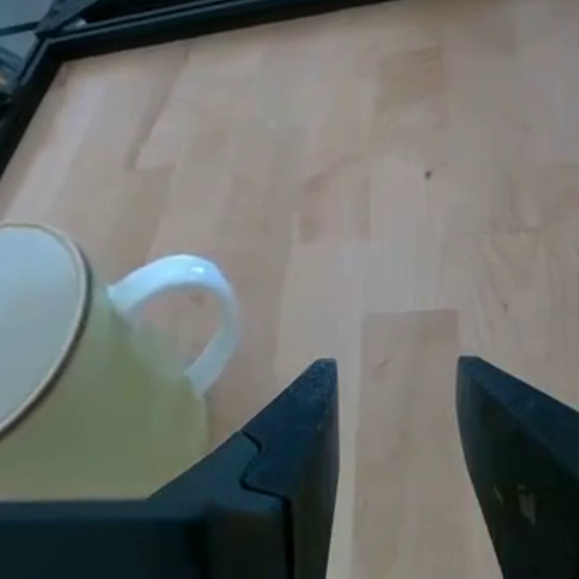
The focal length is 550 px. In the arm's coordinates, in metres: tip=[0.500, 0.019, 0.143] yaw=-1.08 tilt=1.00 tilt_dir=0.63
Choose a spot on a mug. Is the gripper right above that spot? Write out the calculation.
Mug: at (16, 394)
Where the gripper would land: (443, 529)
Gap right in the picture ≈ -0.117 m
Gap up in the picture ≈ 0.021 m
Picture right, in the arm's axes = (cos(yaw), sin(yaw)) = (cos(-1.08), sin(-1.08)) = (0.471, -0.882)
Picture up, in the arm's axes = (-sin(yaw), cos(yaw)) = (0.882, 0.471)
Move = gap right * picture right + gap up * picture up = -0.117 * (0.471, -0.882) + 0.021 * (0.882, 0.471) = (-0.037, 0.113) m
New position = tip + move = (0.500, 0.019) + (-0.037, 0.113) = (0.463, 0.132) m
Length of the move = sqrt((-0.037)^2 + 0.113^2) = 0.119 m
Lined up (within 0.02 m)? 0.119 >= 0.02, so no
